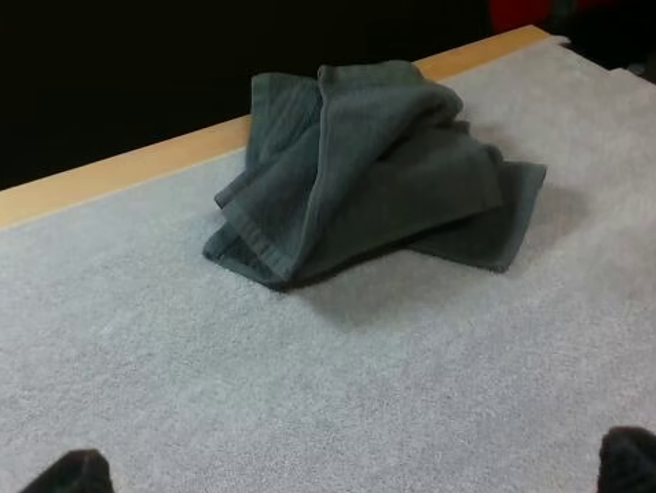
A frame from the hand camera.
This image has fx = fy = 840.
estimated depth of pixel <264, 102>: 29.9 inches
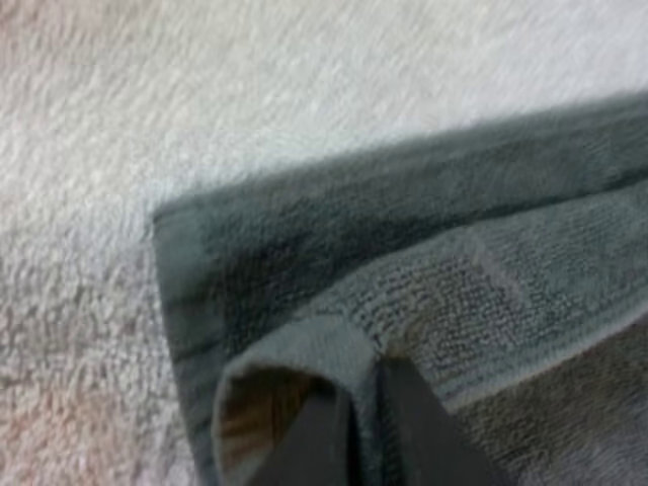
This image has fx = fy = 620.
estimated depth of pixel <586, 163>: 6.5 inches
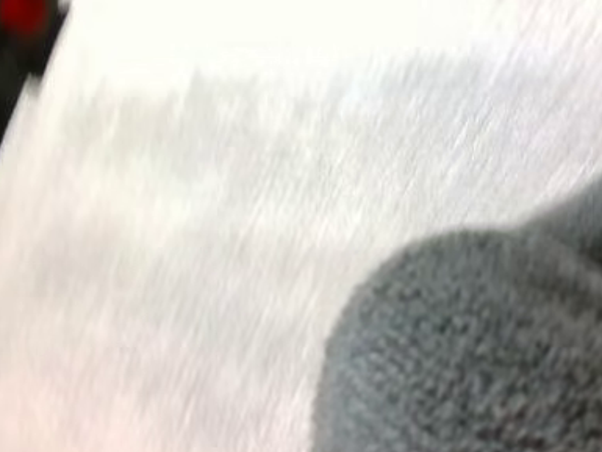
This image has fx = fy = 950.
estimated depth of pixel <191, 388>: 21.7 inches
